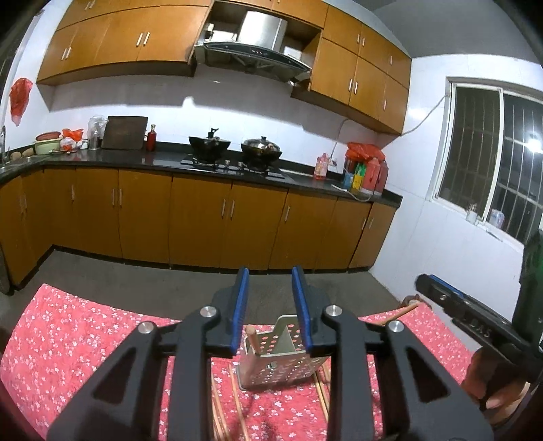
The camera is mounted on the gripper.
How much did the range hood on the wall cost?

The photo can't show what the range hood cost.

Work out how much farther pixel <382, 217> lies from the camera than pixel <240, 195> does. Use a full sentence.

The additional distance from the camera to pixel <382, 217>, beyond pixel <240, 195>, is 0.42 metres.

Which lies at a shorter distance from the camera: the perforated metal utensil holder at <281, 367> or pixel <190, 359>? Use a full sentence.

For the perforated metal utensil holder at <281, 367> versus pixel <190, 359>, closer to the camera is pixel <190, 359>.

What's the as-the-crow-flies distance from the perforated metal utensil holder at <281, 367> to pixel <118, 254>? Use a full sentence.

Going straight from the perforated metal utensil holder at <281, 367> to pixel <118, 254> covers 1.50 metres.

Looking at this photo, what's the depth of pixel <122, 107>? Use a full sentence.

The scene depth at pixel <122, 107> is 1.26 metres.

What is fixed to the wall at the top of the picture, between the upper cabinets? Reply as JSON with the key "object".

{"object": "range hood"}

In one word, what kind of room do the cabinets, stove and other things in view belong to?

Kitchen

